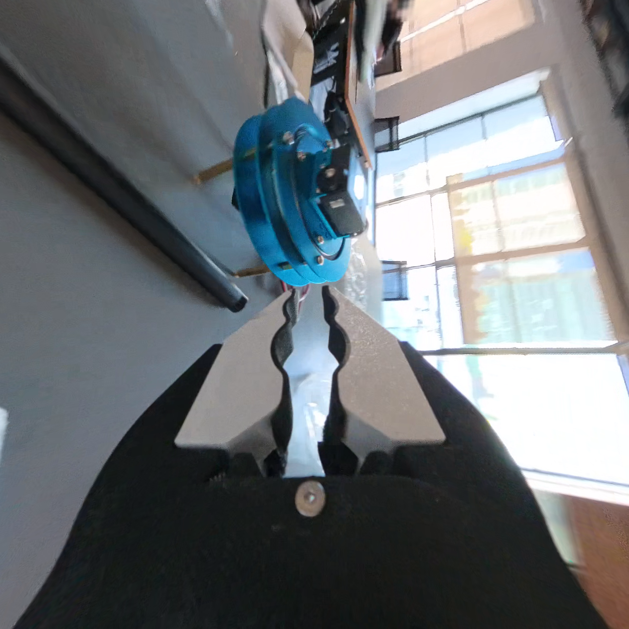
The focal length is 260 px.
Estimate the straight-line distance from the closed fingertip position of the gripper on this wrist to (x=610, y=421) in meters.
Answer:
3.711

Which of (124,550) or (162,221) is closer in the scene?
(124,550)

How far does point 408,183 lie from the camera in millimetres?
4261

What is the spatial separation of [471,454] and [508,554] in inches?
0.76

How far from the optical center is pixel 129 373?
138mm

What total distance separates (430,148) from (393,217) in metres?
1.293

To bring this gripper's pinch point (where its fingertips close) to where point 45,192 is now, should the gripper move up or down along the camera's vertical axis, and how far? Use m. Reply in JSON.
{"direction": "up", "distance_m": 0.039}

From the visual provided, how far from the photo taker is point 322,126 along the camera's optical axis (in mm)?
198

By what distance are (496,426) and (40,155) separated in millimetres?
3659

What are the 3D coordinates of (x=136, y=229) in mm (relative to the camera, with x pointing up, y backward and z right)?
(47, -145, -98)

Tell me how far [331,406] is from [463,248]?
13.466 ft

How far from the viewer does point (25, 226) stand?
10.7 centimetres

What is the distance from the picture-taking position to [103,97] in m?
0.135

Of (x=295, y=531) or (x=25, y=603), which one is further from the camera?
(x=25, y=603)

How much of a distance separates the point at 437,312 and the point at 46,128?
3763 millimetres

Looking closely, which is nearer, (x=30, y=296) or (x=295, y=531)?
(x=295, y=531)

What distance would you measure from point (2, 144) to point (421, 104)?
547.8 cm

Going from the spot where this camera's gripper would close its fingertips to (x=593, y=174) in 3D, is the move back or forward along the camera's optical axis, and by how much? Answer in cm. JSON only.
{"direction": "forward", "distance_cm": 272.6}

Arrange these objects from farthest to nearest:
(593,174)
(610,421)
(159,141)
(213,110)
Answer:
(593,174), (610,421), (213,110), (159,141)

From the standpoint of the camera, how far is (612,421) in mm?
2439

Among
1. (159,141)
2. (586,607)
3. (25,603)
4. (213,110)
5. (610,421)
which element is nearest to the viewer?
(586,607)

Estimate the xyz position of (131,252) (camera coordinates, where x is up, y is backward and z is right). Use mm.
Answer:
(34, -143, -99)

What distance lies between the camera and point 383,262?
9.051 feet

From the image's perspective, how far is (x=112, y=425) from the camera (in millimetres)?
129

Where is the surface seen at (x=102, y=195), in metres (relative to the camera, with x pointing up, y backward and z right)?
(0.057, -0.127, -0.102)

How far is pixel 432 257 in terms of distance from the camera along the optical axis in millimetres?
3695

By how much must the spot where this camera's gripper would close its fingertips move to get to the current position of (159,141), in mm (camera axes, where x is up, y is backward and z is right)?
(93, -8, -93)
